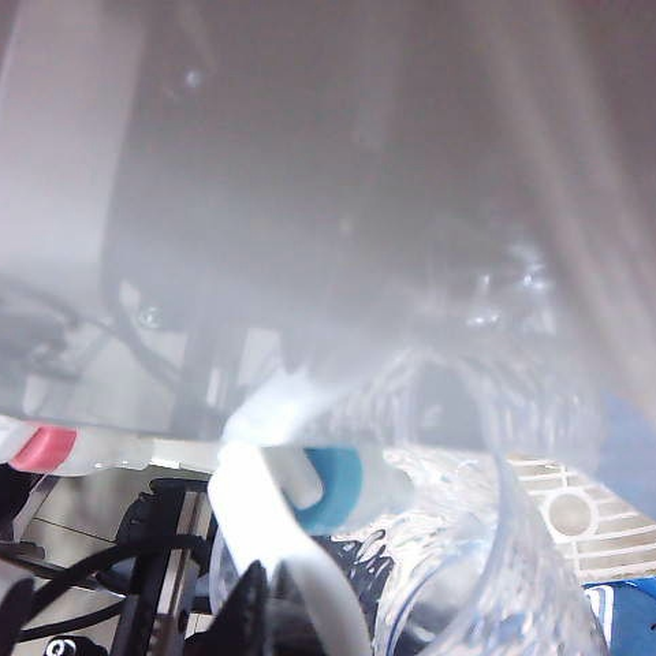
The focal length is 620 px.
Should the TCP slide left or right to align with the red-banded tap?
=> left
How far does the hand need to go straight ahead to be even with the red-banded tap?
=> 0.076 metres
